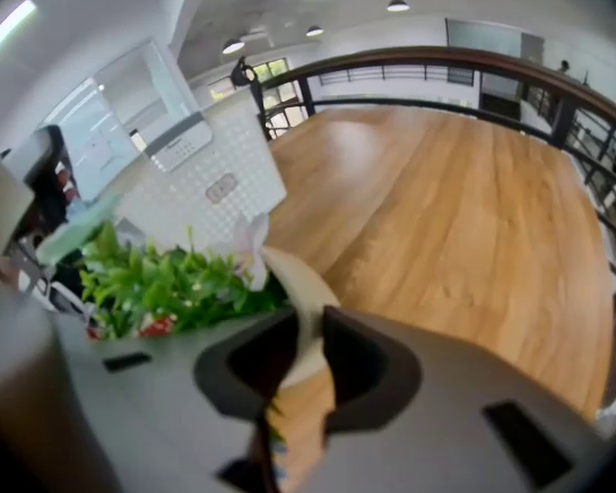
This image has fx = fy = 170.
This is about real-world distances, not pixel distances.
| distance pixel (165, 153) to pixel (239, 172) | 11 centimeters |
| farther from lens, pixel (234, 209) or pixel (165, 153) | pixel (234, 209) |
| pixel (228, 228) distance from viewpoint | 28 centimeters |
